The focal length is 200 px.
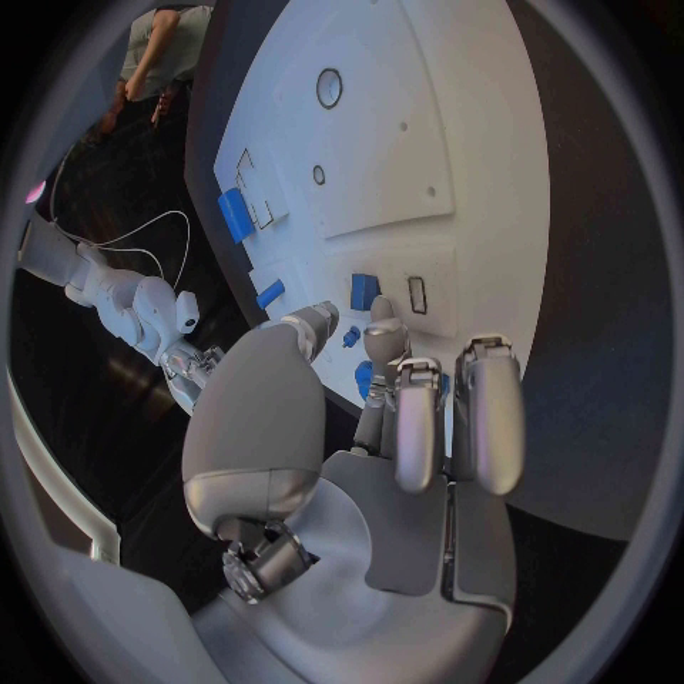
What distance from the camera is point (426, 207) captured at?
0.091 meters

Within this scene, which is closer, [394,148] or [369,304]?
[394,148]

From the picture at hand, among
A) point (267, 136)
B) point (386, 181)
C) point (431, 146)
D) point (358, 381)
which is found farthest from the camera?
point (358, 381)

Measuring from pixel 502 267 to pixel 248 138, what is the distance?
0.263 m

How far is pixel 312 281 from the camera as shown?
220mm

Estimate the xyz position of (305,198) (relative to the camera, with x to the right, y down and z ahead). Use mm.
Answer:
(-36, -107, 158)

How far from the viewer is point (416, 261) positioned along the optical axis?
11.4cm

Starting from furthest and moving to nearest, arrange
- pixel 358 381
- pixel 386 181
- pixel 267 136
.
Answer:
pixel 358 381 → pixel 267 136 → pixel 386 181

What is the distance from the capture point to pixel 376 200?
0.357 feet

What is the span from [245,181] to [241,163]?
21mm

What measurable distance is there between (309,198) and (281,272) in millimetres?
114

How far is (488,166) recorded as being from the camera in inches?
2.46

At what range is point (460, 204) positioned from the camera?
0.271 ft

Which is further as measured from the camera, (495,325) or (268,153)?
(268,153)

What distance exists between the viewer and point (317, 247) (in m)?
0.184

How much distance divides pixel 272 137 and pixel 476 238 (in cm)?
18.8

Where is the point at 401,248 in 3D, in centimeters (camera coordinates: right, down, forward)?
(3.8, -5.1, 12.1)

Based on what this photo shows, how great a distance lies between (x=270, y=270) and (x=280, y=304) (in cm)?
5.0

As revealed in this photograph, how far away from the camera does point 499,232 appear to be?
7.5 cm

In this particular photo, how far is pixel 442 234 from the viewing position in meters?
0.099

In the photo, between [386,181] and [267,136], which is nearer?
[386,181]

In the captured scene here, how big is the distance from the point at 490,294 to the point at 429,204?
0.055m

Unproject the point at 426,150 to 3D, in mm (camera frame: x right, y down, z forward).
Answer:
(42, -78, 74)
